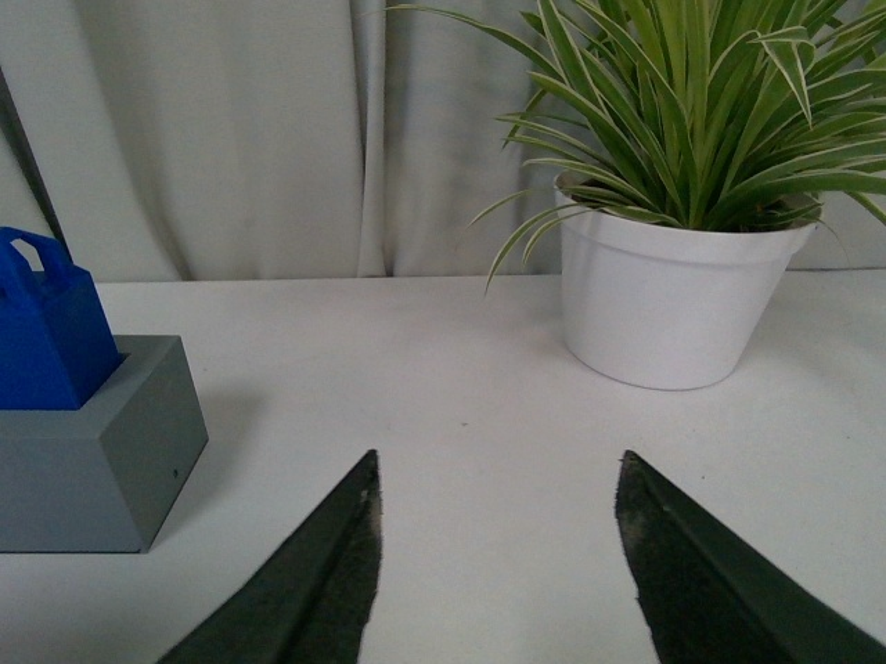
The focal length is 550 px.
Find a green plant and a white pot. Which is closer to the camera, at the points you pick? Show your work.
Green plant: pixel (715, 114), depth: about 32.7 cm
White pot: pixel (662, 303), depth: about 36.6 cm
Compare the depths: 32.7 < 36.6
Answer: green plant
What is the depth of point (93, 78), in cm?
45.5
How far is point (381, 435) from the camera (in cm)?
37.1
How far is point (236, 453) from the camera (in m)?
0.354
